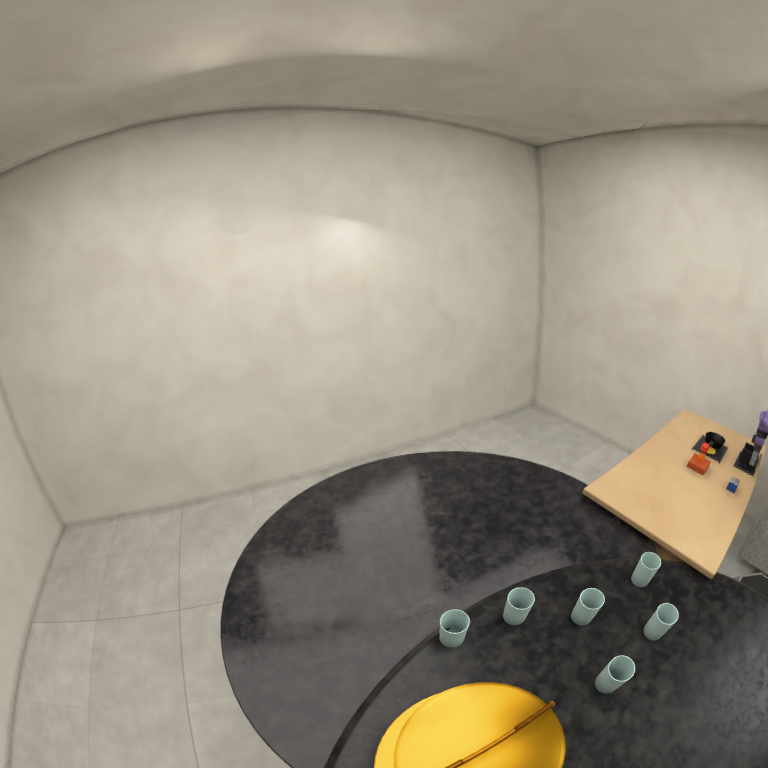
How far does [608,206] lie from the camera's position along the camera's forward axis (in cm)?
224.1

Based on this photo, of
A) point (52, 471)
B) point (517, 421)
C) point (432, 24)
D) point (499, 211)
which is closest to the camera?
point (432, 24)

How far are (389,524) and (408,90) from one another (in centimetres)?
244.7

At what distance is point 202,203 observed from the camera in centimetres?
180.0

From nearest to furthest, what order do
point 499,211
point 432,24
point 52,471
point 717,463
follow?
point 432,24, point 717,463, point 52,471, point 499,211

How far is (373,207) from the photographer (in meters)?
2.29

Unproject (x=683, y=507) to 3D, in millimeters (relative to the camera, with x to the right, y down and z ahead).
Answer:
(1152, 475, 931)

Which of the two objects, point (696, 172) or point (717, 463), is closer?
point (717, 463)

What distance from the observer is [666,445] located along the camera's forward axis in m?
1.32

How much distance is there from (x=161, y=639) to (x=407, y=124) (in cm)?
373.2

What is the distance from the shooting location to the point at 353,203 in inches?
87.31

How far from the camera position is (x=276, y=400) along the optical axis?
244.2 centimetres

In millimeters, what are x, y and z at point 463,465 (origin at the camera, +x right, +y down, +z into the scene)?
(348, 357, 1471)

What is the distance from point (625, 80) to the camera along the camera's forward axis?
1.09 m

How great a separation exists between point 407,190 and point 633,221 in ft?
6.05

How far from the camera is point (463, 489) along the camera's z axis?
1.32 metres

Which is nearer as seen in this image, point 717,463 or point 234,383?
point 717,463

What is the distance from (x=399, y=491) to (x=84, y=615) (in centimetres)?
213.3

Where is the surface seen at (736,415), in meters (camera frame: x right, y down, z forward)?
(2.542, 0.227, 1.586)

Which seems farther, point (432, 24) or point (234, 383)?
point (234, 383)

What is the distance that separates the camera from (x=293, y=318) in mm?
2313

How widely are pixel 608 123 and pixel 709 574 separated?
2947 millimetres

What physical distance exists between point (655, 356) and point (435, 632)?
8.746 feet
